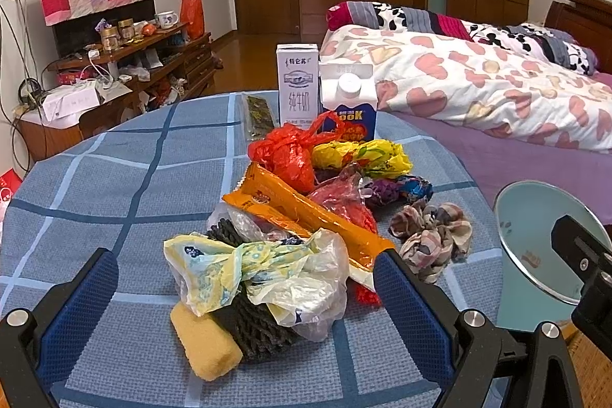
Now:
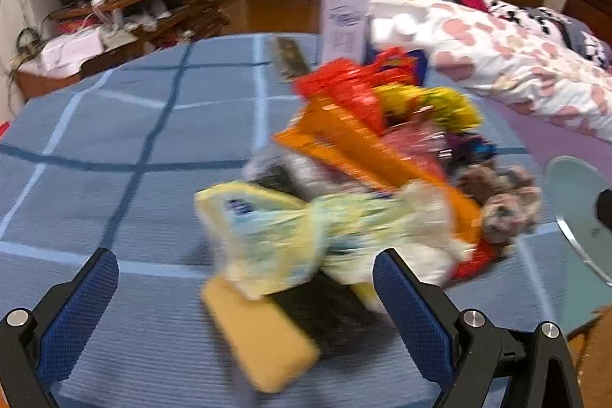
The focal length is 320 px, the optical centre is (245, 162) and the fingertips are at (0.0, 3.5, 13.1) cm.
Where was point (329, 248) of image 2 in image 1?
[246, 280]
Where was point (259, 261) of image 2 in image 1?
[203, 290]
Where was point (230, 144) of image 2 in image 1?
[201, 199]
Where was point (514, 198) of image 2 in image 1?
[432, 234]
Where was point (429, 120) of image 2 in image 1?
[357, 173]
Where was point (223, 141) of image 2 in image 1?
[196, 197]
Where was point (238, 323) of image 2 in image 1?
[189, 333]
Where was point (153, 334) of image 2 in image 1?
[134, 344]
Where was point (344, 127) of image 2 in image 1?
[276, 187]
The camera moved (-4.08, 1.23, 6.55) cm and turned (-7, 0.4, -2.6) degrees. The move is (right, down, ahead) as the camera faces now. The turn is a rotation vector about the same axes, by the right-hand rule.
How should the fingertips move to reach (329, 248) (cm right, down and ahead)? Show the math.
Match in image 1: (246, 280)
Lens distortion: small
Without the rotation = (246, 280) rotated by (7, -0.4, 2.6) degrees = (239, 237)
Shift in x = 239 − 329 = -90 px
Pixels from centre = 239 − 245 = -6 px
Depth = (focal length × move right − pixels from centre × move ahead) ÷ shift = (320 × (-4.08) − (-6) × 6.55) ÷ (-90) = (-1305.6 − (-39.3)) ÷ (-90) = -1266.3 ÷ (-90) = 14.1 cm
Right of the camera ≈ 3.9 cm
Down from the camera ≈ 4.0 cm
Offset = (right, down, depth) − fingertips = (3.9, 4.0, 14.1) − (0.0, 3.5, 13.1) = (3.9, 0.5, 1.0) cm
Would the fingertips close on that exact spot? maybe
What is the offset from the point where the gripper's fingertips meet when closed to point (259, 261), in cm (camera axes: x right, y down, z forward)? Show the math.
Match in image 1: (203, 290)
Lens distortion: too large to triangulate
Estimated depth ≈ 15.1 cm
Right of the camera = (x − centre x) × depth ÷ focal length = (259 − 245) × 15.1 ÷ 320 = 0.7 cm
Down from the camera = (y − centre y) × depth ÷ focal length = (261 − 162) × 15.1 ÷ 320 = 4.7 cm
Offset = (right, down, depth) − fingertips = (0.7, 4.7, 15.1) − (0.0, 3.5, 13.1) = (0.7, 1.2, 2.0) cm
Would the fingertips close on that exact spot? no
